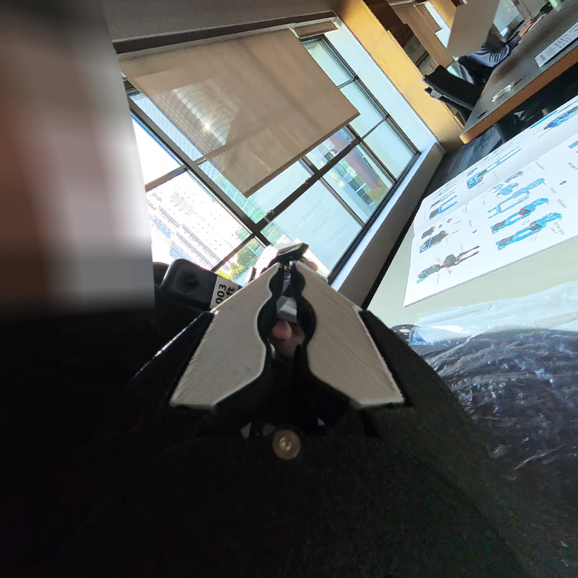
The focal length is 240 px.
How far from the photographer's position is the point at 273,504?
0.043 metres

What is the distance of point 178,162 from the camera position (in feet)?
6.789

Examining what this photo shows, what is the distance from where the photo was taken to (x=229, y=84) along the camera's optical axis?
7.429 feet

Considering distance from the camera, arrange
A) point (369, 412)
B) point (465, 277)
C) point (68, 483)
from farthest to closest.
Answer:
point (465, 277) > point (68, 483) > point (369, 412)

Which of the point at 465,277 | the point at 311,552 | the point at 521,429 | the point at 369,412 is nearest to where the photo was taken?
the point at 311,552

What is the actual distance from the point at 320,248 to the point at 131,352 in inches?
94.72

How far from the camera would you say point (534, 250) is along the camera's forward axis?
0.746 ft

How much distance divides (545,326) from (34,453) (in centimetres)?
39.4

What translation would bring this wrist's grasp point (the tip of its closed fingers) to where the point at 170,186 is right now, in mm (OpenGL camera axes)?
(-974, 826, -1843)

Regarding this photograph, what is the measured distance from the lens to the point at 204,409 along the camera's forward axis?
6.2 centimetres

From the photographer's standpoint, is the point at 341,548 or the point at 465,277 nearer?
the point at 341,548

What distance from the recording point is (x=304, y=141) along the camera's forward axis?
2512 millimetres

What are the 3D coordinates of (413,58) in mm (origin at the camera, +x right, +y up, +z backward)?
(1925, 3568, -3759)

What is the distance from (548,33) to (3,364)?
191.3 centimetres

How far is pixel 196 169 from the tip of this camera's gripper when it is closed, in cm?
229.8

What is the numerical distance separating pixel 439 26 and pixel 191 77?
5.079m

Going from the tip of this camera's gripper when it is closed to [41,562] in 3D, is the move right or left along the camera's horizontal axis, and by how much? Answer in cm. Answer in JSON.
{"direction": "left", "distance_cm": 4.2}

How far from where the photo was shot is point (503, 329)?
192 millimetres

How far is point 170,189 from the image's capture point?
1.989 meters

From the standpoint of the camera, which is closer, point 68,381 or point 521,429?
point 521,429

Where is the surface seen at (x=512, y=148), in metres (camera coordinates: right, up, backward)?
(0.371, 0.233, -0.402)

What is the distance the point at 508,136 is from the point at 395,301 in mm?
1334

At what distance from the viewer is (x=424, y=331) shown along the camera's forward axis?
0.846ft

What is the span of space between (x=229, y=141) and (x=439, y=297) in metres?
2.351

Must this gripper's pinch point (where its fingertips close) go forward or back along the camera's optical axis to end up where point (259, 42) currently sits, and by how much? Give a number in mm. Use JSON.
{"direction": "forward", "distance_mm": 2441}

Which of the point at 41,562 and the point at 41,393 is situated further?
the point at 41,393

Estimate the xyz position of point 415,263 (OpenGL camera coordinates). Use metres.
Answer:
(0.202, 0.041, -0.387)
